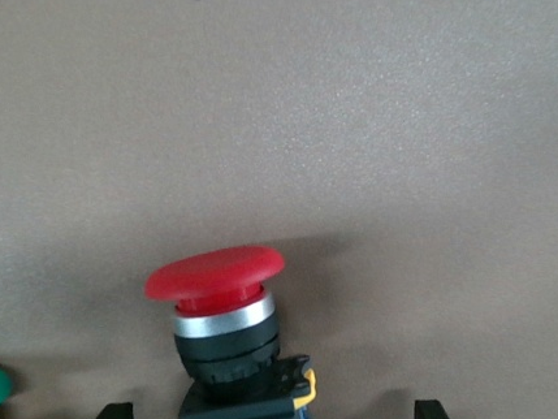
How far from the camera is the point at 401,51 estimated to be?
154 millimetres

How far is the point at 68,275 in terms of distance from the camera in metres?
0.16

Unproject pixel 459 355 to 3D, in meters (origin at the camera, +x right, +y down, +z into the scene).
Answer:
(0.058, 0.047, 0.157)

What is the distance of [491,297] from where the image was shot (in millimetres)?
155

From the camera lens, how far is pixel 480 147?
15.4 cm

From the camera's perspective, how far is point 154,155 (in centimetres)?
15.9

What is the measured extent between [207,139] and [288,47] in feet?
0.12

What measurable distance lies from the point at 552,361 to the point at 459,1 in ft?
0.38

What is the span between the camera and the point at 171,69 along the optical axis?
0.16 metres

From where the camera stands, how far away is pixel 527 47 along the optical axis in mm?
152

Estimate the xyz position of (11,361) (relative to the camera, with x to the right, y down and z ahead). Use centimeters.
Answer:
(-8.6, 4.9, 16.5)

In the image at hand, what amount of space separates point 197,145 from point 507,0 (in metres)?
0.10

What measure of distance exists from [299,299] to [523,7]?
0.11 meters

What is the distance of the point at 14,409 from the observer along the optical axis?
166mm

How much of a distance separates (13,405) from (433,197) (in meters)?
0.15

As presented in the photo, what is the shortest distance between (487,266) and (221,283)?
83mm

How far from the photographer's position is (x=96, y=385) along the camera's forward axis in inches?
6.44

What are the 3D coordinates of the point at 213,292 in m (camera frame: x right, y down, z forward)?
(-0.017, 0.022, 0.136)
